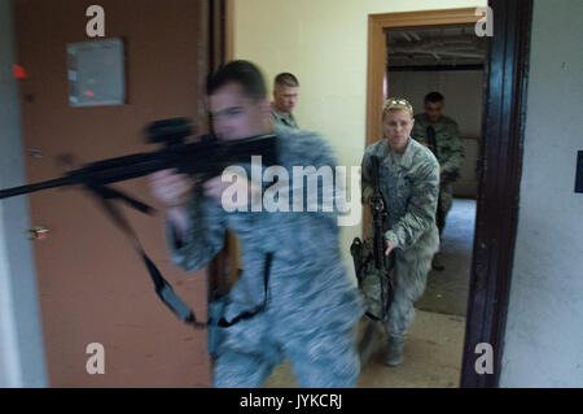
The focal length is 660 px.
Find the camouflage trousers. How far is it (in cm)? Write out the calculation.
Location: (402, 290)
Opposite edges: (382, 323), (421, 249)
Apparent size = sqrt((421 - 382)^2 + (323 - 249)^2) = 84 px
Actual size: about 47.0 cm
Distance from the camera = focal length * actual size / apparent size = 660 * 47.0 / 84 = 369.3 cm
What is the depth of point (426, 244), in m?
3.680
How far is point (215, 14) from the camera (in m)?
2.831
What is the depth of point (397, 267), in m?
3.736
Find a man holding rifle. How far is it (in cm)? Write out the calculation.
Location: (272, 248)
Opposite edges: (218, 72), (303, 386)
Apparent size = sqrt((303 - 218)^2 + (386 - 72)^2) = 325 px
Actual size: about 120.4 cm
Distance from the camera = focal length * actual size / apparent size = 660 * 120.4 / 325 = 244.5 cm
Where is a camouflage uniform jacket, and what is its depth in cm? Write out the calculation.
Location: (292, 265)
Opposite edges: (276, 125), (292, 338)
Apparent size = sqrt((292 - 276)^2 + (338 - 125)^2) = 214 px
Actual size: about 78.6 cm
Distance from the camera = focal length * actual size / apparent size = 660 * 78.6 / 214 = 242.4 cm
